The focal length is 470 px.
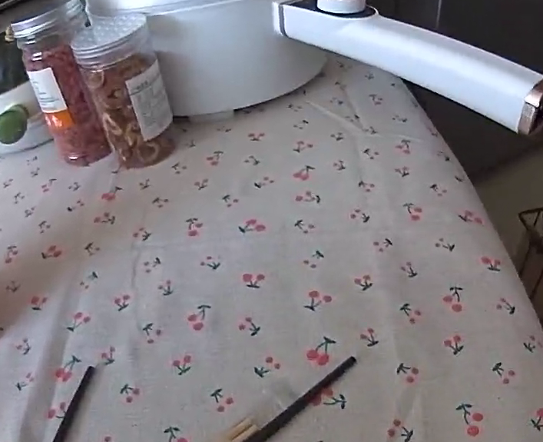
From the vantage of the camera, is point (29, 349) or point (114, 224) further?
point (114, 224)

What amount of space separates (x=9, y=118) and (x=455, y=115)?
569 mm

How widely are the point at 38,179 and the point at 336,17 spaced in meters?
0.283

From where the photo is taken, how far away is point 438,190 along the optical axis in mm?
329

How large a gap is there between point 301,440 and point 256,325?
7.3 cm

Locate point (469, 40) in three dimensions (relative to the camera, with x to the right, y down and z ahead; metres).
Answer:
(0.242, -0.247, 0.544)

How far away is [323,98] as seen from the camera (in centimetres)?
43.1

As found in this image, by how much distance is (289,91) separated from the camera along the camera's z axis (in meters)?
0.417

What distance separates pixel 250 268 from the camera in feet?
0.961

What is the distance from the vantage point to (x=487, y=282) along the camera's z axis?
26.4 centimetres

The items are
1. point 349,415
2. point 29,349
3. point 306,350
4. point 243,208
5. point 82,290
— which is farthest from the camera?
point 243,208

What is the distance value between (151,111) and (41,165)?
138 mm

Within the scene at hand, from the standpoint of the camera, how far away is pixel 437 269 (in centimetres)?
27.7

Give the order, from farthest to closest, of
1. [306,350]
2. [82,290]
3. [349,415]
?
[82,290] > [306,350] > [349,415]

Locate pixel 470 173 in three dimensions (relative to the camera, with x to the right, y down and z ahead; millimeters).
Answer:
(334, -95, 763)

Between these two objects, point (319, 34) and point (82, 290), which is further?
point (319, 34)

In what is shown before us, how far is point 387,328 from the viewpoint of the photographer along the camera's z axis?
25.0cm

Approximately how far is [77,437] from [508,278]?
268 millimetres

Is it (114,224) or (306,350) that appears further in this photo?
(114,224)

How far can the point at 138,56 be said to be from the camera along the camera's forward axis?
0.323 m

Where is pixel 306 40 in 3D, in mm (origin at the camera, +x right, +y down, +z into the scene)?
(24, -142, 350)

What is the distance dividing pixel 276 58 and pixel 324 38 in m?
0.063

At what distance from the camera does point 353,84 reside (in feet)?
1.463
